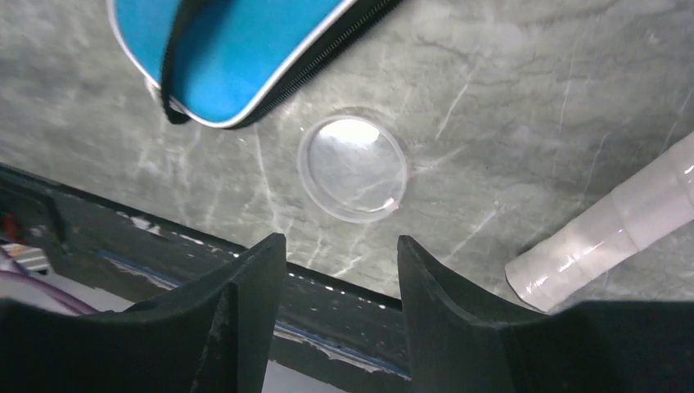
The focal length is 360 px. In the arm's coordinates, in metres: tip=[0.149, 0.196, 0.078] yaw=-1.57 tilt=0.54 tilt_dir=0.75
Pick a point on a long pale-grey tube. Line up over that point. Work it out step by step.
Long pale-grey tube: at (646, 208)
Where the gripper would land: (388, 176)
Gap right in the picture: about 0.115 m
Gap up in the picture: about 0.015 m, ignoring height (the point only appears below the landing spot because of the viewpoint)
Picture right, in the arm's axes = (cos(yaw), sin(yaw)) = (cos(-1.57), sin(-1.57)) = (0.001, -1.000)
Picture up, in the arm's axes = (-sin(yaw), cos(yaw)) = (1.000, 0.001)
Move = gap right * picture right + gap up * picture up = 0.115 * (0.001, -1.000) + 0.015 * (1.000, 0.001) = (0.015, -0.115) m
New position = tip + move = (0.149, 0.196) + (0.015, -0.115) = (0.164, 0.081) m
Length of the move = sqrt(0.015^2 + (-0.115)^2) = 0.116 m
Lined up already (within 0.02 m)? 0.116 >= 0.02, so no
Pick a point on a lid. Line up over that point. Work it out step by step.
Lid: at (353, 167)
Where the gripper would land: (388, 176)
Gap right in the picture: about -0.021 m
Gap up in the picture: about 0.002 m
Picture right, in the arm's axes = (cos(yaw), sin(yaw)) = (cos(-1.57), sin(-1.57)) = (0.001, -1.000)
Picture up, in the arm's axes = (-sin(yaw), cos(yaw)) = (1.000, 0.001)
Move = gap right * picture right + gap up * picture up = -0.021 * (0.001, -1.000) + 0.002 * (1.000, 0.001) = (0.002, 0.021) m
New position = tip + move = (0.149, 0.196) + (0.002, 0.021) = (0.151, 0.217) m
Length of the move = sqrt(0.002^2 + 0.021^2) = 0.021 m
Lined up already (within 0.02 m)? 0.021 >= 0.02, so no
